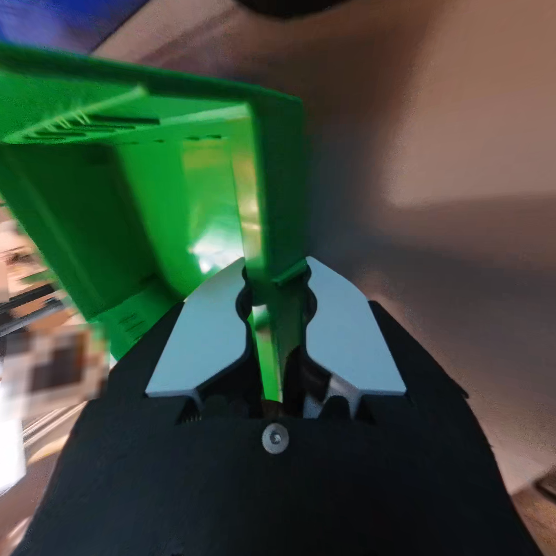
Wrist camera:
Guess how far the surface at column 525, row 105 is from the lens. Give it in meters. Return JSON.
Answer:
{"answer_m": 0.068}
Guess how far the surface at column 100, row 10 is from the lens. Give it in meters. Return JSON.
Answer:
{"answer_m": 0.139}
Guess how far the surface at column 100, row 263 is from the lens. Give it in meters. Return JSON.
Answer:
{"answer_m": 0.279}
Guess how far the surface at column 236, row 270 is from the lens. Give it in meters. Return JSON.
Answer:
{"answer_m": 0.112}
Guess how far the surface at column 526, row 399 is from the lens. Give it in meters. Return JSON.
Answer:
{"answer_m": 0.102}
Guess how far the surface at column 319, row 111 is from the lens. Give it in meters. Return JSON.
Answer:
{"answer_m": 0.104}
